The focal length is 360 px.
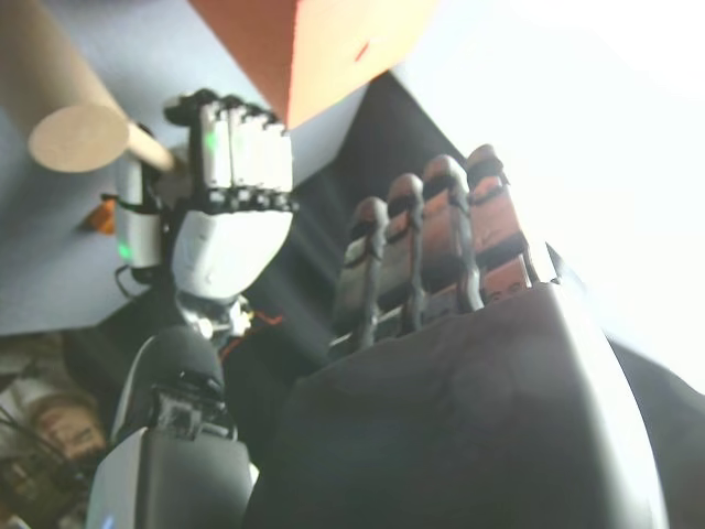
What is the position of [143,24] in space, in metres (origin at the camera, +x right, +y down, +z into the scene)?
(-0.142, -0.156, 0.216)

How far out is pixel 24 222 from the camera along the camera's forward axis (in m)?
0.293

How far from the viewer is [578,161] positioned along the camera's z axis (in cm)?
58.1

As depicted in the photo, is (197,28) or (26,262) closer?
(197,28)

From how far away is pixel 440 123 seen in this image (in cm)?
67.5

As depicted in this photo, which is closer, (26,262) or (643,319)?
(26,262)

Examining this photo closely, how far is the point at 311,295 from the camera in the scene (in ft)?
3.103

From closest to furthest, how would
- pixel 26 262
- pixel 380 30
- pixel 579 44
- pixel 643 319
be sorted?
pixel 380 30 → pixel 26 262 → pixel 579 44 → pixel 643 319

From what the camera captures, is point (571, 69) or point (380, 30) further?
point (571, 69)

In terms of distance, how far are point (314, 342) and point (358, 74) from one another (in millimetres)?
786

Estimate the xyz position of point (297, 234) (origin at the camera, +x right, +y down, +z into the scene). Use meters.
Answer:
(-0.205, -0.123, 0.937)

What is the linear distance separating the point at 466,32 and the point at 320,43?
50.0 centimetres

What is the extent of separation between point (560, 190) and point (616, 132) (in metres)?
0.122

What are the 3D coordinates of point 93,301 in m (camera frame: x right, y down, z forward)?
(-0.451, 0.032, 0.572)

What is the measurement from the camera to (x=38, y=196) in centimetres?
27.9

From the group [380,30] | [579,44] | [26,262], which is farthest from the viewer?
[579,44]

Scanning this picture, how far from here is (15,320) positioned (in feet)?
1.424

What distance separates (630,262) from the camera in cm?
64.1

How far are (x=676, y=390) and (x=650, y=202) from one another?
45.1 centimetres

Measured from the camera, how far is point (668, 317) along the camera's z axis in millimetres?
664

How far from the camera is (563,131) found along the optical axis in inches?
22.30

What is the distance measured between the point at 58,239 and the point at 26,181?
0.118 m

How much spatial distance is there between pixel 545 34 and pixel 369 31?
17.43 inches
